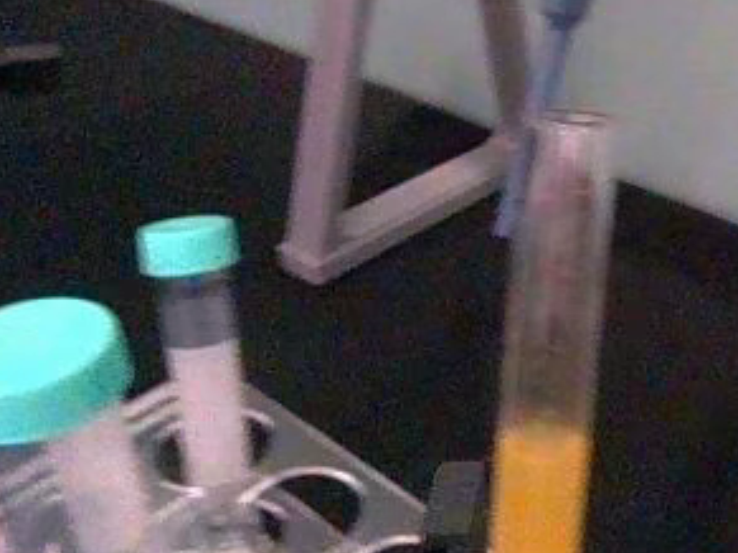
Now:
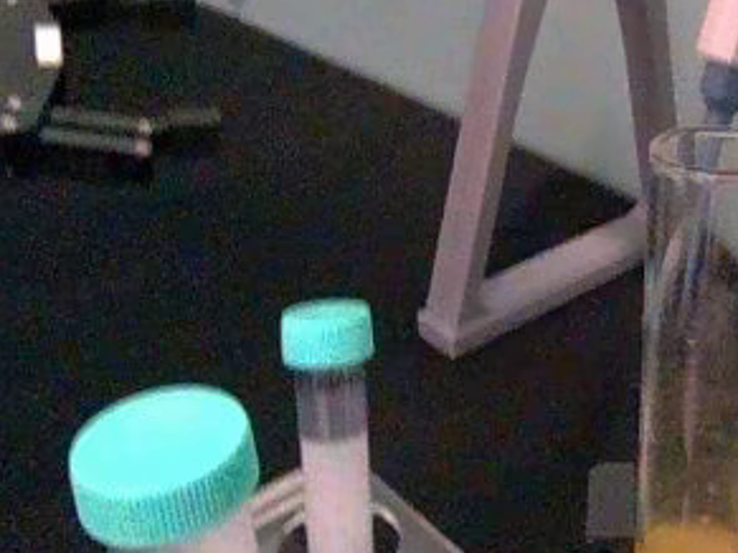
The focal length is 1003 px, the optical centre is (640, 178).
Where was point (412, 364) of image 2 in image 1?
[274, 293]
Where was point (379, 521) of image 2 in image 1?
[251, 422]
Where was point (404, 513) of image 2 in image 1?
[276, 413]
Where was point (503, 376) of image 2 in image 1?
[367, 299]
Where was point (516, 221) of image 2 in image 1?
[373, 154]
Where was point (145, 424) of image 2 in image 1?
[11, 329]
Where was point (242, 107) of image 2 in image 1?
[80, 47]
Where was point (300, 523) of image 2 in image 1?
[173, 431]
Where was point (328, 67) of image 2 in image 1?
[167, 10]
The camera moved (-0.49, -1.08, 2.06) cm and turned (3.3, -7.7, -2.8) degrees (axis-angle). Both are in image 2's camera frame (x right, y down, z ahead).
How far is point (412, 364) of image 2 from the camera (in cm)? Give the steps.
In image 1: (274, 293)
Lens distortion: small
With the camera's turn undone = (274, 293) rotated by (-3.3, 7.7, 2.8) degrees = (412, 332)
Shift in y = 332 - 364 = -32 px
Pixels from centre = 332 - 178 = 154 px
Depth = (focal length * move down - pixels from centre * move ahead) / shift = (1003 * (-1.08) - 154 * 2.06) / (-32) = (-1083.24 - 317.24) / (-32) = -1400.48 / (-32) = 43.8 cm
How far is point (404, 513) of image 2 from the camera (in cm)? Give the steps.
In image 1: (276, 413)
Lens distortion: small
With the camera's turn undone = (276, 413) rotated by (-3.3, 7.7, 2.8) degrees = (406, 450)
Shift in y = 450 - 513 = -63 px
Pixels from centre = 450 - 178 = 272 px
Depth = (focal length * move down - pixels from centre * move ahead) / shift = (1003 * (-1.08) - 272 * 2.06) / (-63) = (-1083.24 - 560.32) / (-63) = -1643.56 / (-63) = 26.1 cm
